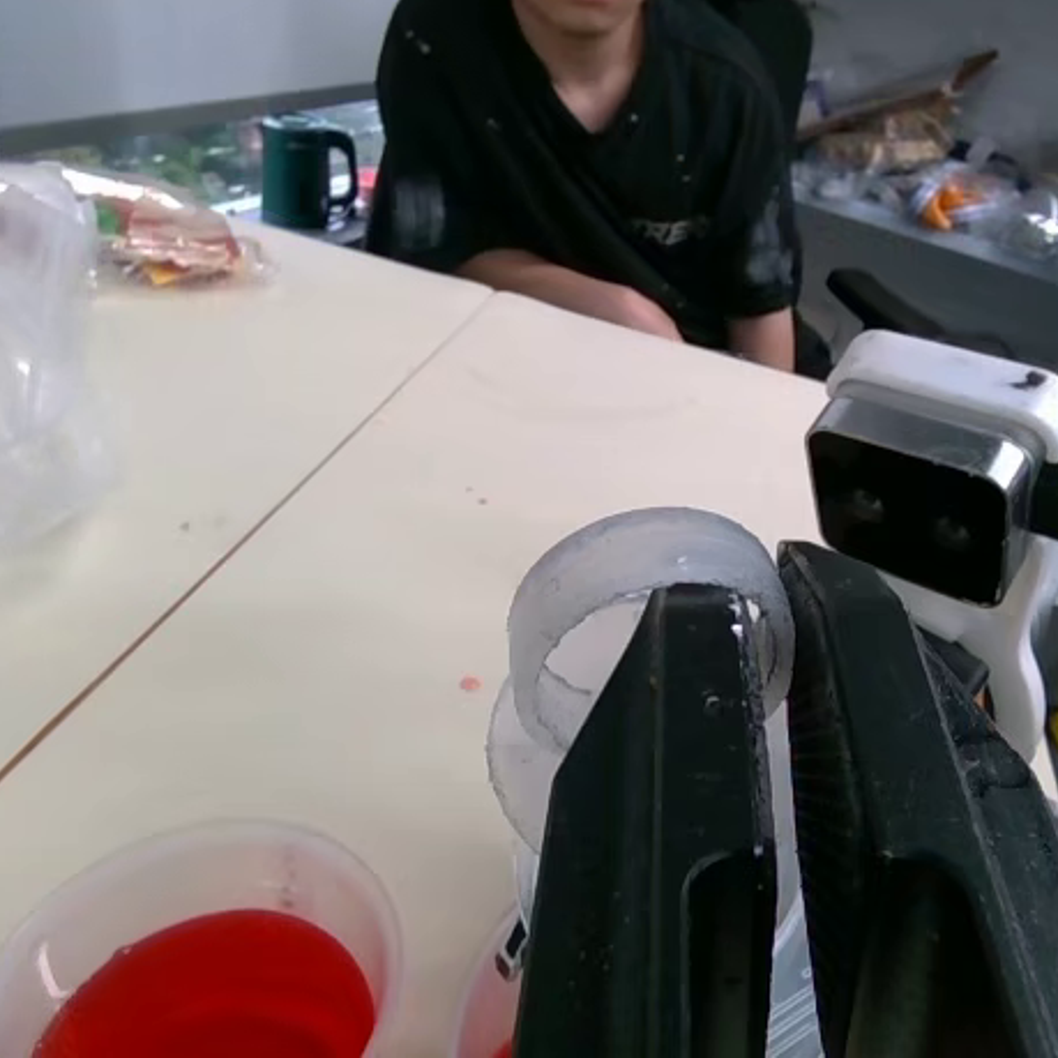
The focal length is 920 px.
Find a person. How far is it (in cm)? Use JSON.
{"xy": [586, 137], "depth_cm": 88.6}
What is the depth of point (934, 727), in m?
0.07
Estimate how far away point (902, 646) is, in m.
0.08
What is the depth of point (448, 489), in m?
0.48
